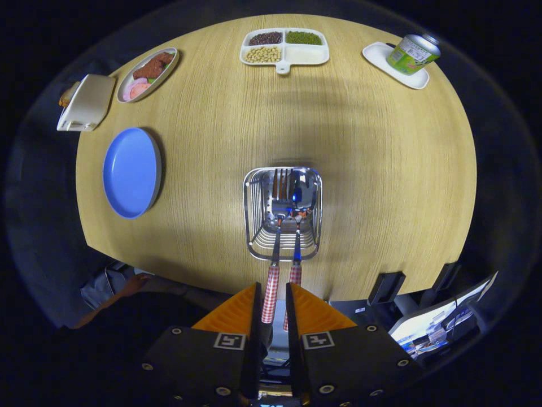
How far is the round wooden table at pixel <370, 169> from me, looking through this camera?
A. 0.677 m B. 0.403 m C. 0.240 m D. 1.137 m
C
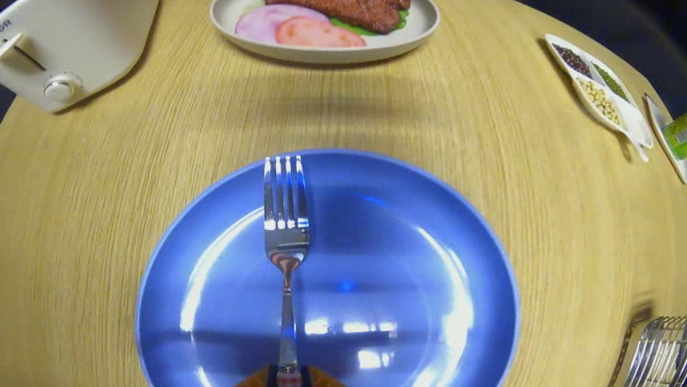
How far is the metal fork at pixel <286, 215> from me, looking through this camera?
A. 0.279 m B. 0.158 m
B
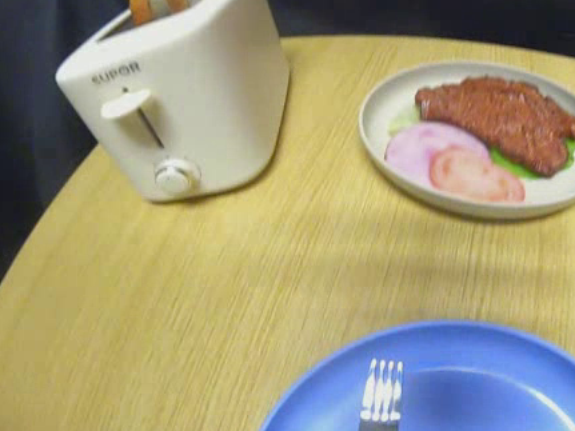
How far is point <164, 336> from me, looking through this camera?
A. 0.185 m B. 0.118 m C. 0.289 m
C
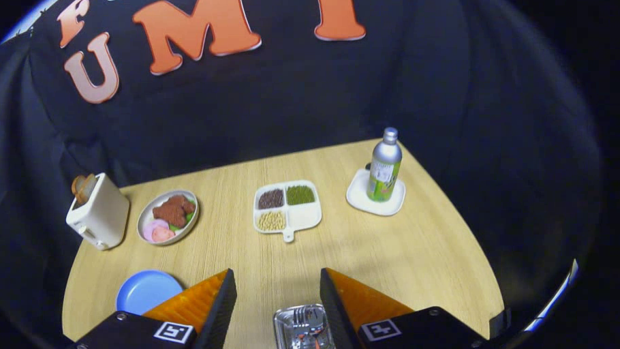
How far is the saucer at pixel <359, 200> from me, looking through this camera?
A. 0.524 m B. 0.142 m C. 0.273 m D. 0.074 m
A
